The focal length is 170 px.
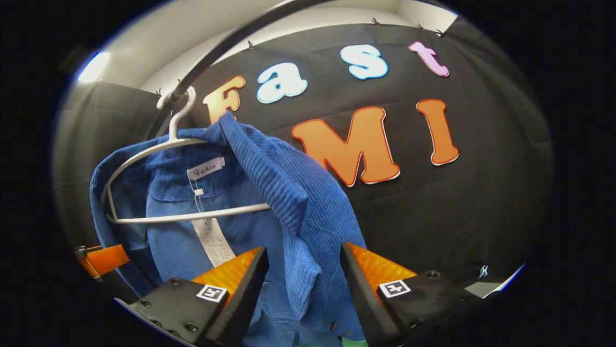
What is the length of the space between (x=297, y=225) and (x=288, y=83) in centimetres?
74.8

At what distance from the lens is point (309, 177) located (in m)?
0.179

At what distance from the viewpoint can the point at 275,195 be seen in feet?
0.363

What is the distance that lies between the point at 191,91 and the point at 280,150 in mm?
157

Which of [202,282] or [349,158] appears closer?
[202,282]

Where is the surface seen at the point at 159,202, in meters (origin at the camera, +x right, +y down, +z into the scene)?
(-0.195, 0.044, 0.156)

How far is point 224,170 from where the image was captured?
0.179 meters

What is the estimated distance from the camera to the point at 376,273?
8.4 centimetres

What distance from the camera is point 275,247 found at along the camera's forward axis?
0.178 m

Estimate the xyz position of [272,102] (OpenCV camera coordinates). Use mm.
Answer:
(-154, -356, 679)

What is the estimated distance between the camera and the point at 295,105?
2.148 feet

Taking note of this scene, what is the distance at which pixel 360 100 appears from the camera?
0.599m

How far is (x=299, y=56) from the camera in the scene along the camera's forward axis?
2.156 ft

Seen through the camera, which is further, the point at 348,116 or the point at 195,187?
the point at 348,116

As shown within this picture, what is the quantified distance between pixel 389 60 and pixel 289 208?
877 millimetres

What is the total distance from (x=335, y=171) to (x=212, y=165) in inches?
19.55

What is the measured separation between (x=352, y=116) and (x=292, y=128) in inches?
9.54

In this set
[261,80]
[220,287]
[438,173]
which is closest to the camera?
[220,287]

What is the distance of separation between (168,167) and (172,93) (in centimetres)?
11.4

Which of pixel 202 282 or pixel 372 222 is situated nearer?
pixel 202 282

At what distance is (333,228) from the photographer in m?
0.177

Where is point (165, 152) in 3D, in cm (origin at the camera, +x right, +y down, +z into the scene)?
(-18.5, -3.2, 16.2)

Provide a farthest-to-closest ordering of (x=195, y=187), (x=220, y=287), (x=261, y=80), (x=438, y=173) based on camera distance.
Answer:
(x=261, y=80), (x=438, y=173), (x=195, y=187), (x=220, y=287)
